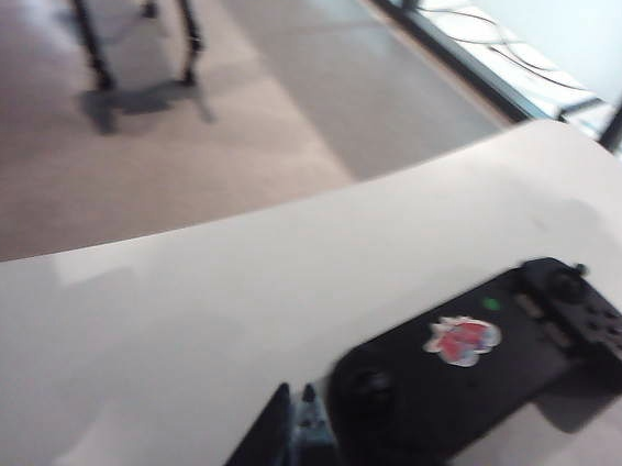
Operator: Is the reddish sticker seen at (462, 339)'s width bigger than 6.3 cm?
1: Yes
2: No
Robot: 2
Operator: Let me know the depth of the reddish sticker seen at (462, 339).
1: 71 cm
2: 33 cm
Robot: 2
